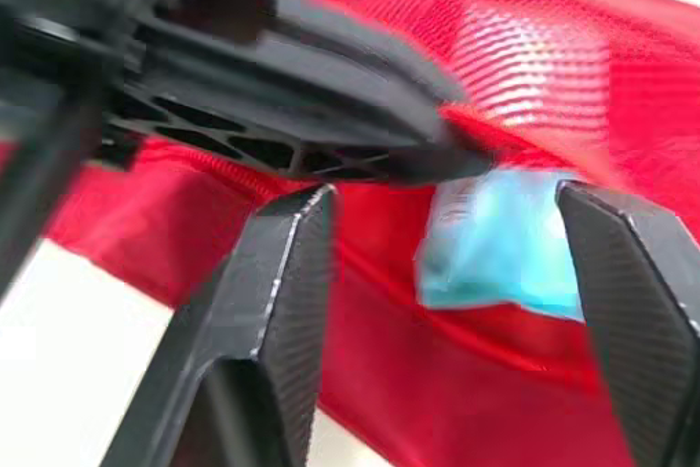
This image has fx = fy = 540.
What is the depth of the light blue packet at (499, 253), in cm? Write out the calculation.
True size: about 3.3 cm
Edges: (498, 303), (503, 168)
Apparent size = sqrt((503 - 498)^2 + (303 - 168)^2) = 135 px
Depth = focal length * true size / apparent size = 540 * 3.3 / 135 = 13.2 cm
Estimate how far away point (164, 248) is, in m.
0.163
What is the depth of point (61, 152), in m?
0.091
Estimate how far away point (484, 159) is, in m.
0.120
